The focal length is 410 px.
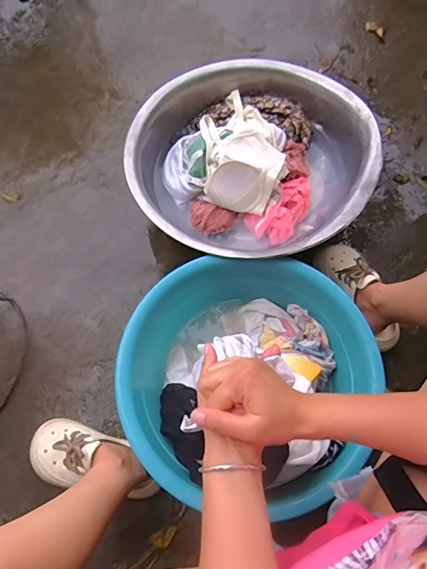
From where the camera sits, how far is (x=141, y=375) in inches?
30.24

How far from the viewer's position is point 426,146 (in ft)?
3.367

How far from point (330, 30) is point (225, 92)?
0.389 m

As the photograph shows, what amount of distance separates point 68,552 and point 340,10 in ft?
4.484

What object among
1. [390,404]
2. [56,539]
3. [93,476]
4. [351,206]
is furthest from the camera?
[351,206]

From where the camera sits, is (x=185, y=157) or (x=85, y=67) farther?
(x=85, y=67)

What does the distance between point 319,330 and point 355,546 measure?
47.0cm

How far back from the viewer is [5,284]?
3.044 ft

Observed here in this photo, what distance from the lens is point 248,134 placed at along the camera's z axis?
92.3 centimetres

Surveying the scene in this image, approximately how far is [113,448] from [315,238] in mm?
521

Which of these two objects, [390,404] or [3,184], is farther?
[3,184]

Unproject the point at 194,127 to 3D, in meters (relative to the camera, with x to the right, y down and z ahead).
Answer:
(-0.046, -0.379, 0.997)

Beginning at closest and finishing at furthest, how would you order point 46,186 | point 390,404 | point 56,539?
point 390,404, point 56,539, point 46,186

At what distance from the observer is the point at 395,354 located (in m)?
0.864

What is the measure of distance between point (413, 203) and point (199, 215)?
20.25 inches

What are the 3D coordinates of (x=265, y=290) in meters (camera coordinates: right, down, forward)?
(0.104, 0.011, 0.821)

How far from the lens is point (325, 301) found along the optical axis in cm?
77.4

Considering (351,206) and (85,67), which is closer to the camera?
(351,206)

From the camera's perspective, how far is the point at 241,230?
0.932m

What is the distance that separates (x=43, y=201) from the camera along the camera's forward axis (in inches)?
39.83

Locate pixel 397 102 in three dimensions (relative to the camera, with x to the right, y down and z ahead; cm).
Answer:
(48.2, -47.7, 108.4)

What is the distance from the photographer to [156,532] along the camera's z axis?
74.0cm

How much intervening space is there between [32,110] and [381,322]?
1.033 meters
